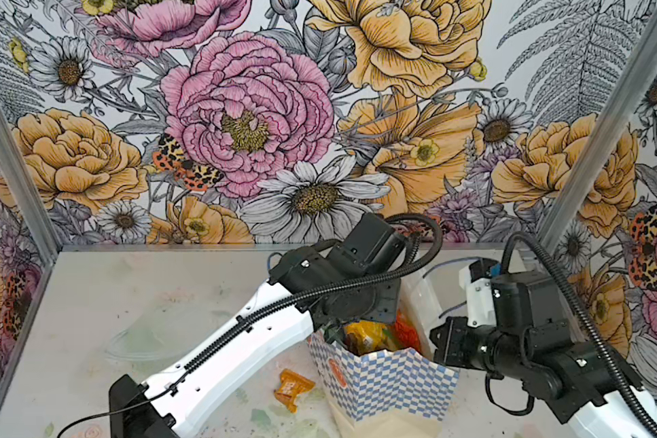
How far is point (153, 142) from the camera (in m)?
1.04
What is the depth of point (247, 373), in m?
0.53
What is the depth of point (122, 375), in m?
0.52
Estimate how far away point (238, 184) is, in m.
1.13
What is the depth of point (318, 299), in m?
0.53
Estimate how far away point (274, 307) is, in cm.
51.7
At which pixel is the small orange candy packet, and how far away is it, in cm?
(292, 384), 97.9 cm
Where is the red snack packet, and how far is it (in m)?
(405, 333), 0.918 m
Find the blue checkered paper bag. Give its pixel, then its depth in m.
(391, 398), 0.831 m
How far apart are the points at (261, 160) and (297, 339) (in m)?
0.63
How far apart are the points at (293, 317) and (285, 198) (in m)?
0.68
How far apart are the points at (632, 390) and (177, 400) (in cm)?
43.3
